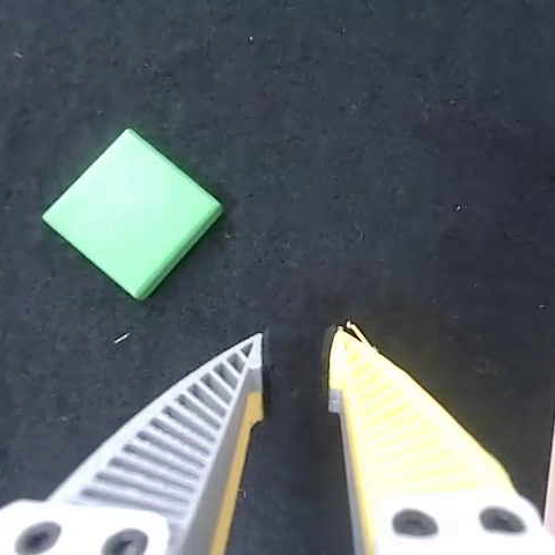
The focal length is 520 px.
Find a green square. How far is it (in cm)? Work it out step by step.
Pixel: (132, 212)
Edges: (84, 171), (184, 256)
Apparent size = sqrt((184 - 84)**2 + (256 - 171)**2) = 131 px
Real size ~ 3.5 cm
Distance from the camera = focal length * real size / apparent size = 520 * 3.5 / 131 = 13.9 cm
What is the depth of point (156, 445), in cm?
9.1
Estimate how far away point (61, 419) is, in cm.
14.0
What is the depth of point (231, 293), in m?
0.15
